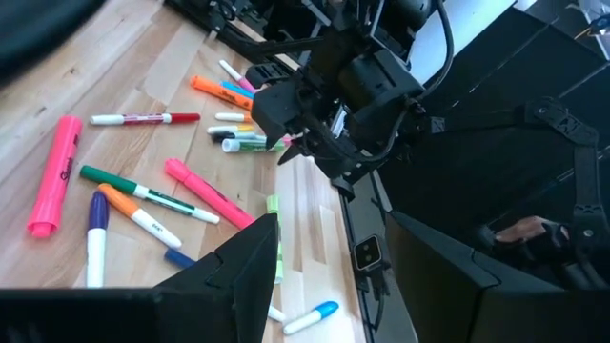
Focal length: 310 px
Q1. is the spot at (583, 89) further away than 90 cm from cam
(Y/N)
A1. Y.

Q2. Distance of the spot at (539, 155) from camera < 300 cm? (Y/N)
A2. Y.

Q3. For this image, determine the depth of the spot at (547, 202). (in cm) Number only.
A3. 178.5

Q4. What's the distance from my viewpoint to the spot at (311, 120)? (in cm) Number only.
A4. 34.8

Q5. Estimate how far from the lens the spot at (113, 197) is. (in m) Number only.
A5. 0.275

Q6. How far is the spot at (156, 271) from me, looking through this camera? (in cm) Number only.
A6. 27.0

